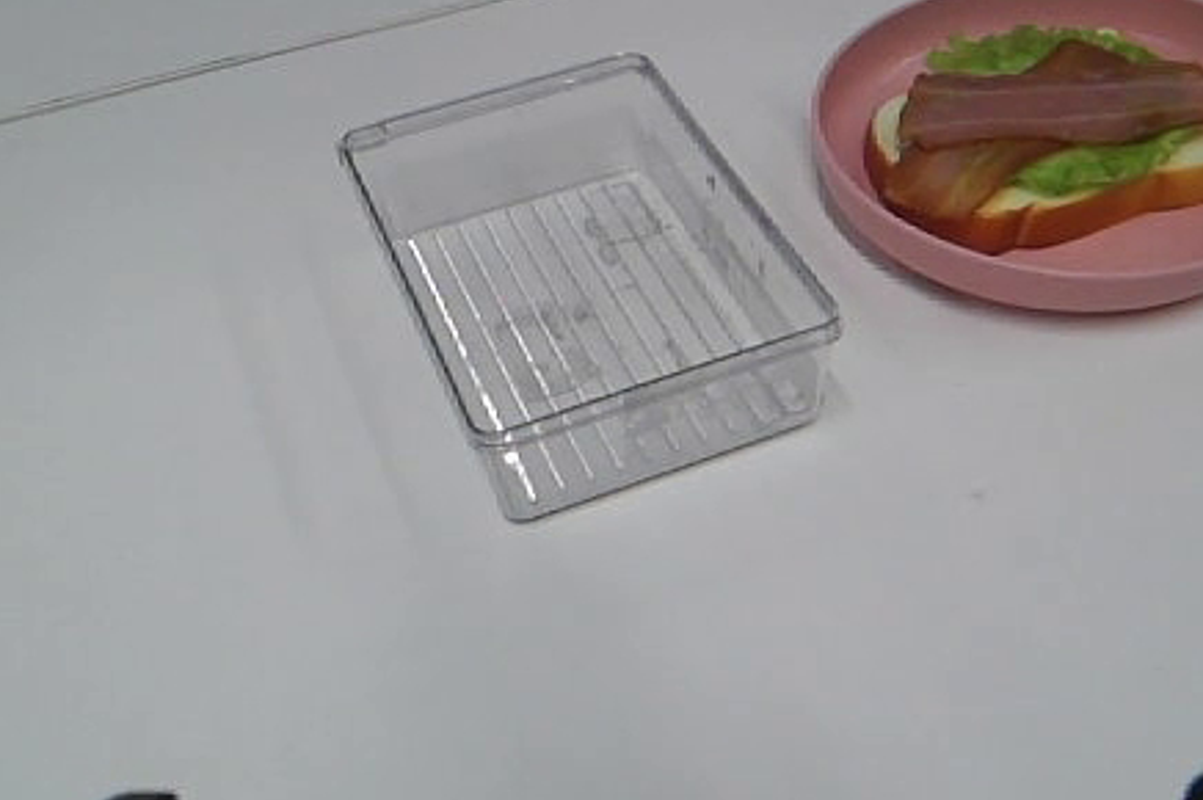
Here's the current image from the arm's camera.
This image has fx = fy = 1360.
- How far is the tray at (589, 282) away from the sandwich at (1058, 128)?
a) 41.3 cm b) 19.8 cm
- b
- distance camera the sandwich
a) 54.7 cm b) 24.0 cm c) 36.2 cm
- a
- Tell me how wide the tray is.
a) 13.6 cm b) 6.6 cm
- a
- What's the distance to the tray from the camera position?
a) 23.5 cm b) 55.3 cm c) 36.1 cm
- b
